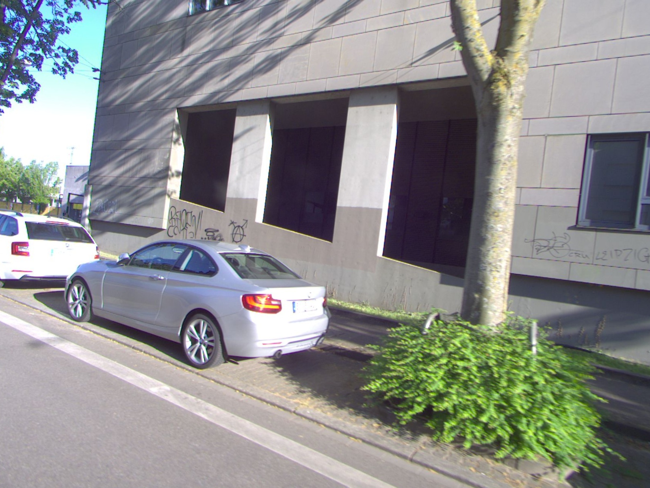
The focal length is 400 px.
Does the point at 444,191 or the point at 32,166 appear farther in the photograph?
the point at 32,166

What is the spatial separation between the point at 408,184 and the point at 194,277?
1266cm

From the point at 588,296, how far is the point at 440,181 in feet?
29.3

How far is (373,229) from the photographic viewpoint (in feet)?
31.5

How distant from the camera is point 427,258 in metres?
15.6

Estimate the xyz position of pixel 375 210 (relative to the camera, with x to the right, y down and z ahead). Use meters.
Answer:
(1.21, -0.76, 9.60)

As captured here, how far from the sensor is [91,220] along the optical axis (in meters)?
15.7

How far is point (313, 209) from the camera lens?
22969 mm

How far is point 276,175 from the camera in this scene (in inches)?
783

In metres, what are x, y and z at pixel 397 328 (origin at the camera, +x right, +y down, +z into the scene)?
(1.38, 1.54, 7.53)

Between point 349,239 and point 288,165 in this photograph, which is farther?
point 288,165

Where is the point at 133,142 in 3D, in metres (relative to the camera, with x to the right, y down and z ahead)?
(-6.89, -3.50, 14.57)

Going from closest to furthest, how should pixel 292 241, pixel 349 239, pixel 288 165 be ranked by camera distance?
pixel 349 239 → pixel 292 241 → pixel 288 165

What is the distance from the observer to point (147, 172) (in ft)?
45.9

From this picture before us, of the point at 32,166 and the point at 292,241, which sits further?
the point at 32,166

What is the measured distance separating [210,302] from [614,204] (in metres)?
7.10

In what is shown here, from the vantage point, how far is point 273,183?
1988 cm

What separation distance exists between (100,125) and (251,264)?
13227mm

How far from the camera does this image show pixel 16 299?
702 centimetres

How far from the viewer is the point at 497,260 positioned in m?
4.03

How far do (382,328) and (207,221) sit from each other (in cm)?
726

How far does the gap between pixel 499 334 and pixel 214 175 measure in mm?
18820

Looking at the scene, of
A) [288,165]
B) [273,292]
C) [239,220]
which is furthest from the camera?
[288,165]
